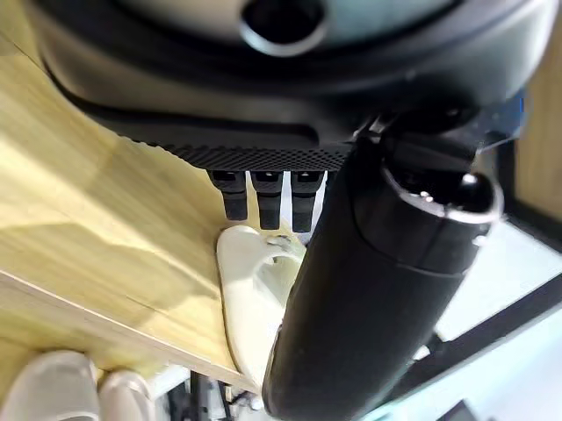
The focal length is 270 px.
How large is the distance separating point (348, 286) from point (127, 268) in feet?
0.53

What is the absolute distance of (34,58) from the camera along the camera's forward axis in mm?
213

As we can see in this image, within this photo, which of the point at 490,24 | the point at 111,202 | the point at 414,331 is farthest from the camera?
the point at 111,202

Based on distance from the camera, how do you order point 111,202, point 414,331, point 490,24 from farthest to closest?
point 111,202 → point 414,331 → point 490,24

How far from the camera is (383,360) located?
7.3cm

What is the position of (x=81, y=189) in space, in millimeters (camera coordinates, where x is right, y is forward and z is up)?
(-137, 172, 20)

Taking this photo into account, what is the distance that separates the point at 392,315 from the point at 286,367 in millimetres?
43

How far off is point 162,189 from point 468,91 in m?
0.26

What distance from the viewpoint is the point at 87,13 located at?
0.04 meters

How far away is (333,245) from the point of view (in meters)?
0.06

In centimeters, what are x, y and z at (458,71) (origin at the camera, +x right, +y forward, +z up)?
(2.7, 4.3, 2.5)

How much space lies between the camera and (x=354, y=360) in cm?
7.5

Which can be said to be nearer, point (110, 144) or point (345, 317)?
point (345, 317)

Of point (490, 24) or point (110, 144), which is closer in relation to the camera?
point (490, 24)

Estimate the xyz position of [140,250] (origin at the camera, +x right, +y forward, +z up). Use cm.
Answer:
(-10.8, 18.8, -2.1)

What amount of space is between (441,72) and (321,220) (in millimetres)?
37

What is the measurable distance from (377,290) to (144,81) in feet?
0.21

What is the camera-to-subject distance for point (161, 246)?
8.24 inches

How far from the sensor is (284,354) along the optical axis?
0.282ft

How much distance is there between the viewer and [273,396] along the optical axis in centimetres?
9.8

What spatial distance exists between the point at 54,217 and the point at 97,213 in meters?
0.03

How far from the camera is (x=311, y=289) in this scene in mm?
70

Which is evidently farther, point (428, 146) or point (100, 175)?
point (100, 175)
